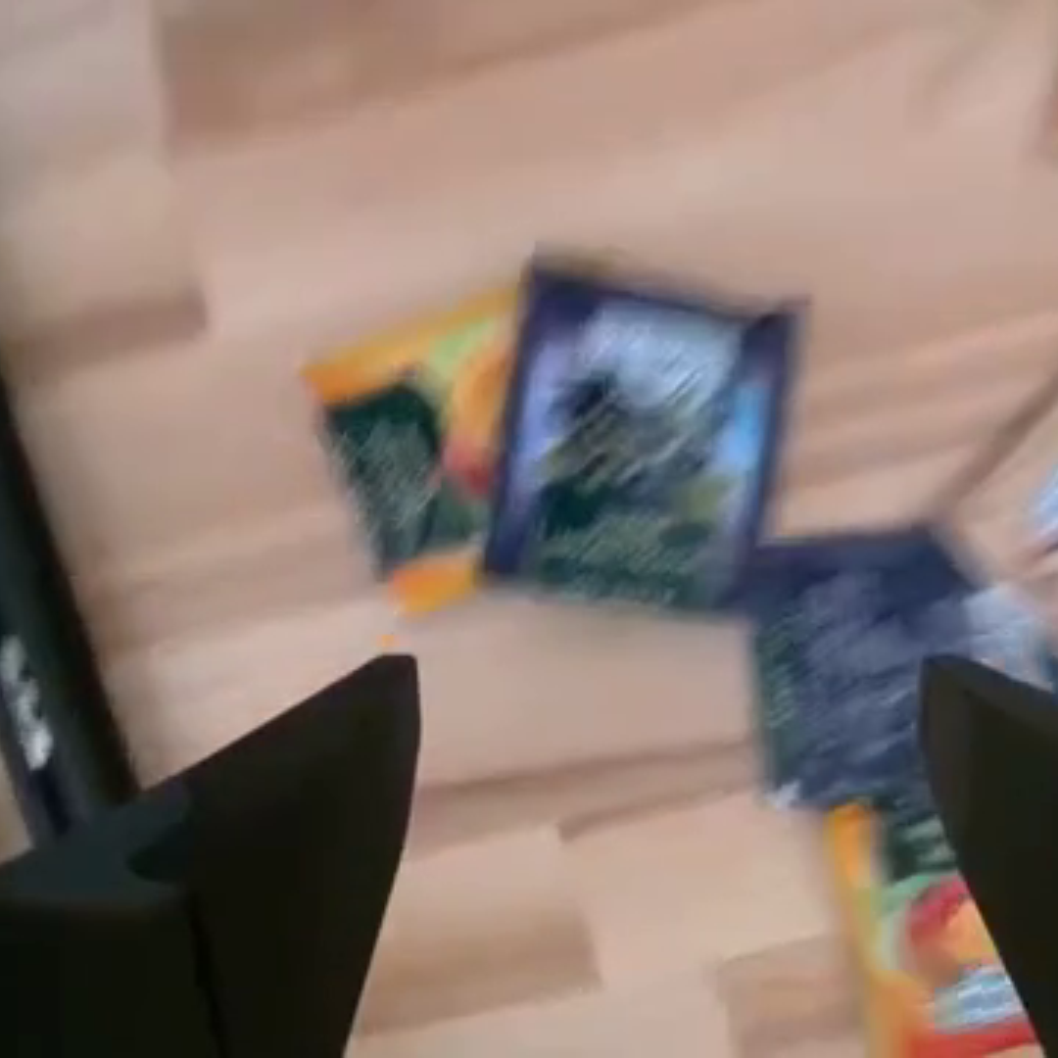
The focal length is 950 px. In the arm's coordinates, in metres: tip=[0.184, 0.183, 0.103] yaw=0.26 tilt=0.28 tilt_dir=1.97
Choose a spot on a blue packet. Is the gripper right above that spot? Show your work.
Blue packet: at (642, 439)
Where the gripper would land: (655, 582)
Offset right in the picture ~ -0.003 m
Offset up in the picture ~ 0.034 m
Picture right, in the arm's axes = (cos(yaw), sin(yaw)) = (cos(0.26), sin(0.26)) = (0.966, 0.257)
Picture up, in the arm's axes = (-sin(yaw), cos(yaw)) = (-0.257, 0.966)
Move = offset right * picture right + offset up * picture up = -0.003 * (0.966, 0.257) + 0.034 * (-0.257, 0.966) = (-0.012, 0.032) m
Goal = tip + move = (0.184, 0.183) + (-0.012, 0.032) = (0.172, 0.215) m
Length of the move = sqrt((-0.012)**2 + 0.032**2) = 0.034 m
Lined up (within 0.02 m)? 0.034 >= 0.02, so no
